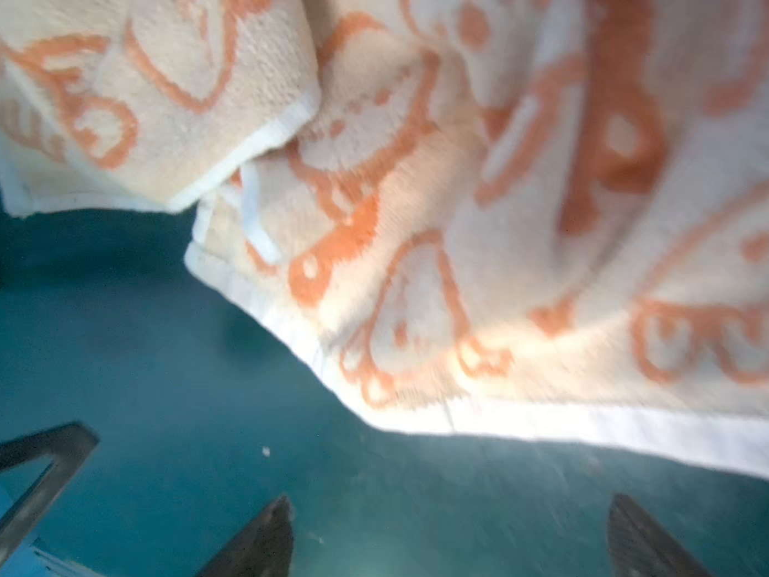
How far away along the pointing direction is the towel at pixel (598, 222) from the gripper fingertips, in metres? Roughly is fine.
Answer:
0.03 m.
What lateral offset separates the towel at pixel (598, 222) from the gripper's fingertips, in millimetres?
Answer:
42 mm right.
